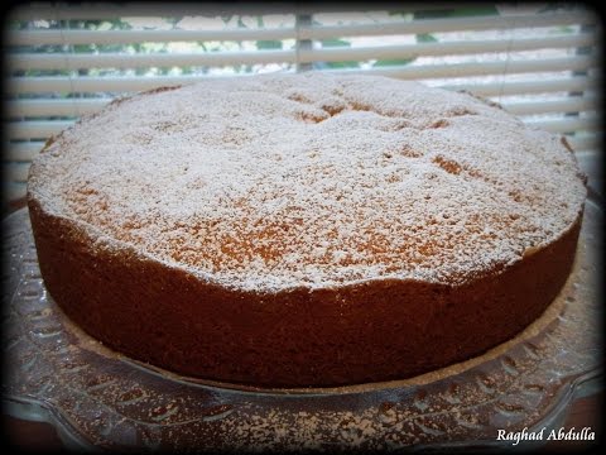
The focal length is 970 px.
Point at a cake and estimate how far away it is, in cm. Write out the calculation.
Location: (304, 229)
Edge pixels: (32, 225), (577, 225)
Apparent span = 577 − 32 = 545 px
Real span ≈ 23.5 cm
Distance from the camera = focal length × real span ÷ apparent span = 970 × 23.5 ÷ 545 = 41.8 cm
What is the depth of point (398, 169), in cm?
43.4
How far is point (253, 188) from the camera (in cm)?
42.2
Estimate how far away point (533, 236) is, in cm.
41.8
